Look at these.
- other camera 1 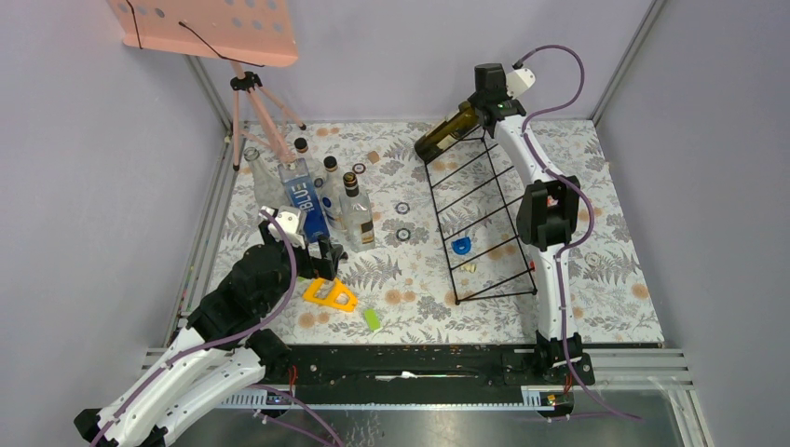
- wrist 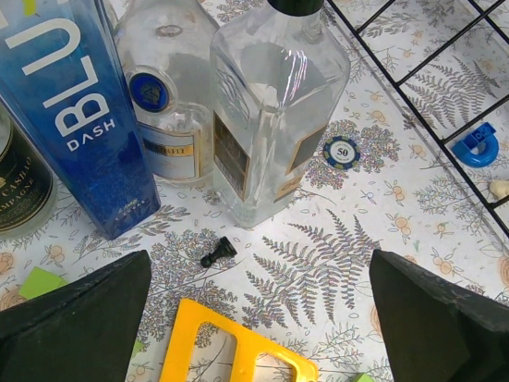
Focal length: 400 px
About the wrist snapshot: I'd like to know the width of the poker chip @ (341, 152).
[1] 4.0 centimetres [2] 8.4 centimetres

1

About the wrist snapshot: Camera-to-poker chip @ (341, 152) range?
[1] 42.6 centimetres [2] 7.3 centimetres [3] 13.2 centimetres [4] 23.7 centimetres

1

